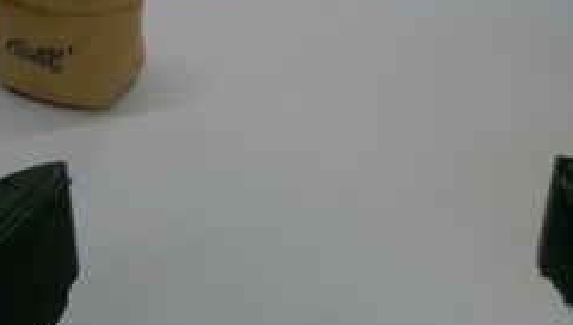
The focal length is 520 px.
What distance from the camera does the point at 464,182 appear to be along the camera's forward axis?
29.0cm

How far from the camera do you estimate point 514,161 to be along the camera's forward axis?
31.4 centimetres

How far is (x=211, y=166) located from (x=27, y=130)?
0.328ft

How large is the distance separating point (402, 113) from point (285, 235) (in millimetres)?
139

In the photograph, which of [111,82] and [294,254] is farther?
[111,82]

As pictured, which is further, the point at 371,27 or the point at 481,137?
the point at 371,27

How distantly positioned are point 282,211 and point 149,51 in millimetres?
168

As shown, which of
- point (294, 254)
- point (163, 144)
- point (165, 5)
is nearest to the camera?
point (294, 254)

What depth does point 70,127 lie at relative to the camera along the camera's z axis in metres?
0.272

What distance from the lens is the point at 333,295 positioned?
216 millimetres

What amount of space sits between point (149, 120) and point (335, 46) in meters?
0.171

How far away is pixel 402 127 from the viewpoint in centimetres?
32.3

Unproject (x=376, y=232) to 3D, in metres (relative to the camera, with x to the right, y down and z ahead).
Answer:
(0.042, 0.033, 0.248)

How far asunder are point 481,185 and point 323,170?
88mm

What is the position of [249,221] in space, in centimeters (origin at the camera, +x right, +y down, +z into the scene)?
(-1.8, 2.7, 24.1)

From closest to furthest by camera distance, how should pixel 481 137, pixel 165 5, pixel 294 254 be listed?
pixel 294 254 < pixel 481 137 < pixel 165 5

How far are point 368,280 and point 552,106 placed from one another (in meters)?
0.231

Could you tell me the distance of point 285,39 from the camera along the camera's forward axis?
395 millimetres

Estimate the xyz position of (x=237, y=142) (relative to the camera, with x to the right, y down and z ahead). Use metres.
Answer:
(-0.027, -0.011, 0.286)

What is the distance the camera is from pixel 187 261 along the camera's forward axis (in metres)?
0.217

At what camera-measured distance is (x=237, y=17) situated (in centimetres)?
41.3

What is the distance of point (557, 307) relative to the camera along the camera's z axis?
232 mm

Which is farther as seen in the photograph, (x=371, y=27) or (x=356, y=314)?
(x=371, y=27)
